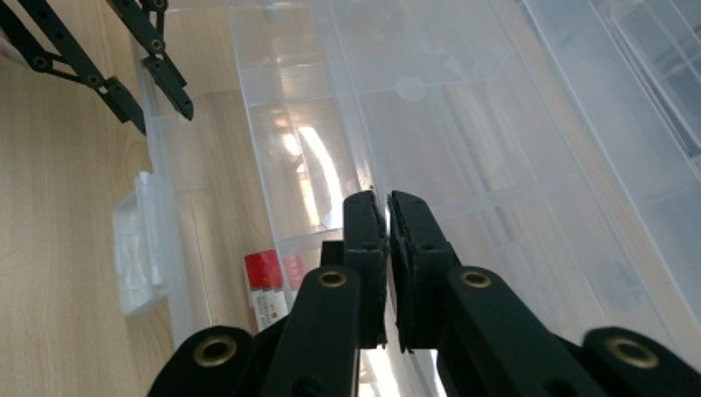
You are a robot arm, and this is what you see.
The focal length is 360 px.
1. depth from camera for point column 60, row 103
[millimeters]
The depth is 293 millimeters.
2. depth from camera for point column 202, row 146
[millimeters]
The depth is 307 millimeters.
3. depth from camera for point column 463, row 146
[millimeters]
The depth is 337 millimeters.
